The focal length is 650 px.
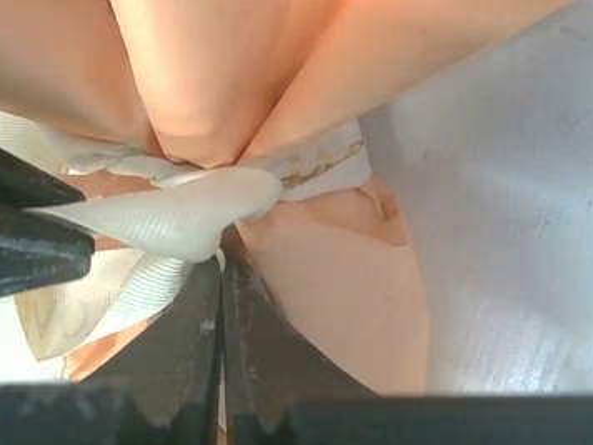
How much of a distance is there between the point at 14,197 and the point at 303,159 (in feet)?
0.184

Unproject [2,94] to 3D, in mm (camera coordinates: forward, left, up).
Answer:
(145, 69, 30)

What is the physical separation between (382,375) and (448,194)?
4.2cm

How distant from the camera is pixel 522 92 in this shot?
130 millimetres

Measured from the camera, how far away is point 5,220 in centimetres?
10.9

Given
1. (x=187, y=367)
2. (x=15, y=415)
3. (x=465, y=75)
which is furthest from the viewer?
(x=465, y=75)

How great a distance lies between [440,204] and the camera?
0.488ft

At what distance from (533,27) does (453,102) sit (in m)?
0.021

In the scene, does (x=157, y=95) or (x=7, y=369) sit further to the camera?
(x=7, y=369)

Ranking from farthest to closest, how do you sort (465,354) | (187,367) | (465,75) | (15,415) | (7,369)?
(7,369) > (465,354) > (465,75) > (187,367) > (15,415)

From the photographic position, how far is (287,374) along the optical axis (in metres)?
0.083

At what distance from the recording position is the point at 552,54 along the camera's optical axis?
125 millimetres

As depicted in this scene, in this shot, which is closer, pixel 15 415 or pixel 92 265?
pixel 15 415

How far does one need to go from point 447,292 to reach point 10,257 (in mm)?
97

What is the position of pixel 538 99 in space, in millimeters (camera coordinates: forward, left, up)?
(129, -46, 24)

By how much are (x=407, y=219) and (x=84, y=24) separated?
9.3 cm

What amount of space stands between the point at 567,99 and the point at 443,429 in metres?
0.108

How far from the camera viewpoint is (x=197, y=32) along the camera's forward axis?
10.3 cm

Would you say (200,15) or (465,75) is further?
(465,75)

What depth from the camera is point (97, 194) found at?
145mm

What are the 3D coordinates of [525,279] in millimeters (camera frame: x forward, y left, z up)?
(145, -48, -12)

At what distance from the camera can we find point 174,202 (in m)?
0.129

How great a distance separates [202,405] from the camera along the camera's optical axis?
0.227ft
